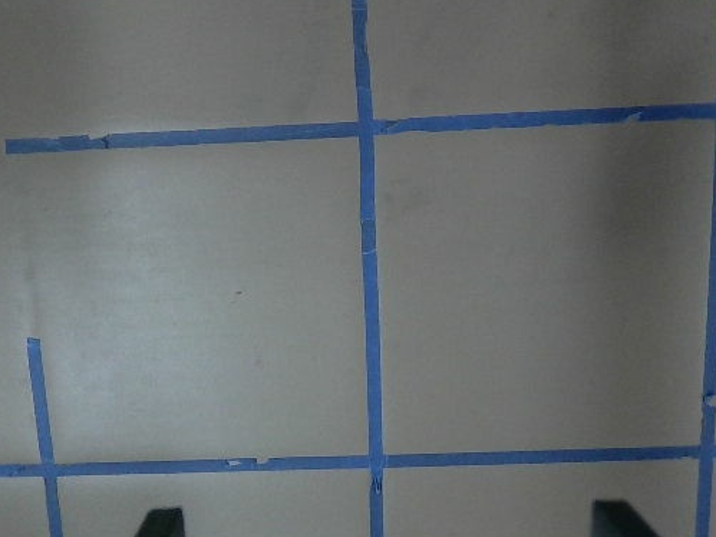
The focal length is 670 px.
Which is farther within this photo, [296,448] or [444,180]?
[296,448]

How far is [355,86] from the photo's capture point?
0.448 meters

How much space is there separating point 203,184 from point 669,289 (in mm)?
330

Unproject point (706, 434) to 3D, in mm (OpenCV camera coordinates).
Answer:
(250, 119, 484)

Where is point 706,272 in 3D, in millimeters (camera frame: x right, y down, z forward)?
(239, 3, 466)

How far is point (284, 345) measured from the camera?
0.475 metres

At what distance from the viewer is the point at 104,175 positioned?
457mm

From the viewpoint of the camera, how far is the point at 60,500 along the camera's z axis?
1.624 ft

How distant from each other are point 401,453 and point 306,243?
6.62 inches

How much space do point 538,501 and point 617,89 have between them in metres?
0.295

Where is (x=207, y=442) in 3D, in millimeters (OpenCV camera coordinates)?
(-111, 129, 487)

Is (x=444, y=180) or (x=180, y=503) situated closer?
(x=444, y=180)

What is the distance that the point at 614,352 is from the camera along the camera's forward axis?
1.559 ft

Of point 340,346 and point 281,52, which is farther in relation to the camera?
point 340,346

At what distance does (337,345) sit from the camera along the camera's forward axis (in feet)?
1.559

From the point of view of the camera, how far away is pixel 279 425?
0.484 m

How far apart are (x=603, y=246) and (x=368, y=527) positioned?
265mm

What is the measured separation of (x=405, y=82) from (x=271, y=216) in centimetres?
12.7

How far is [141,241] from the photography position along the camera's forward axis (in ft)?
1.523

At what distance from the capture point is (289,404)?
1.581 feet

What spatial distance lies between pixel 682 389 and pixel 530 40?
265 millimetres
